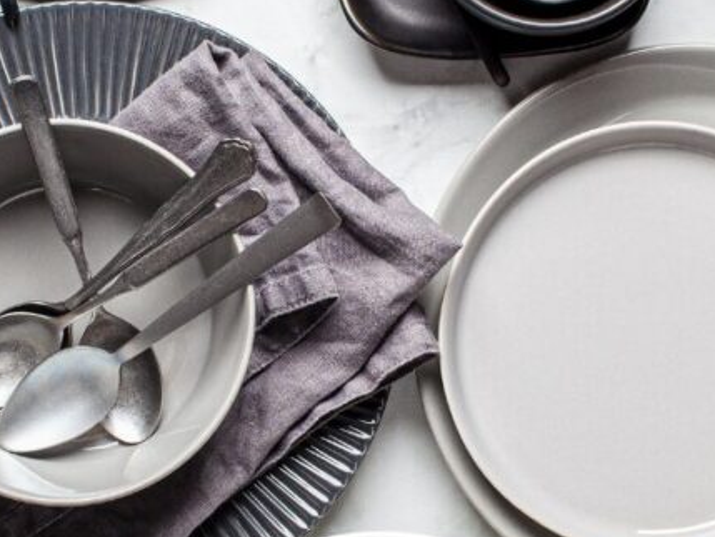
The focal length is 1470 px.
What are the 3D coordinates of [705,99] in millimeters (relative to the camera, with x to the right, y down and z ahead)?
(205, -100, 882)

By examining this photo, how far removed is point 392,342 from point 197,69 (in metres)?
0.18

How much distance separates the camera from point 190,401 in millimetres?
794

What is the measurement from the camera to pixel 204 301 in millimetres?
749

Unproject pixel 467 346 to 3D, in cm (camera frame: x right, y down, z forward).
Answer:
(6, 4, 85)

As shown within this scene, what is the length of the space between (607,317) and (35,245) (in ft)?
1.09

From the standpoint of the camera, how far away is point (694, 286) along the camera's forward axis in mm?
875

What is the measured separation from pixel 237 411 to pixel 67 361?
0.32 feet

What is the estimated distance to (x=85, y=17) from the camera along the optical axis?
83 centimetres

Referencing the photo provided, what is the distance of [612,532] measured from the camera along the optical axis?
852 millimetres

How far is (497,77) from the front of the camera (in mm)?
848

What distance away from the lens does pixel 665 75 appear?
0.87 m

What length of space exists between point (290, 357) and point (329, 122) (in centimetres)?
14

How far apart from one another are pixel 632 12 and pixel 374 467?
1.00ft

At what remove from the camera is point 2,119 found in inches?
32.3

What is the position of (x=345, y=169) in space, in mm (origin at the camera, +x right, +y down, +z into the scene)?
(-7, -55, 821)

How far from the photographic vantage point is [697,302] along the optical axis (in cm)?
87

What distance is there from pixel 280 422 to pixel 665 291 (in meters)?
0.25
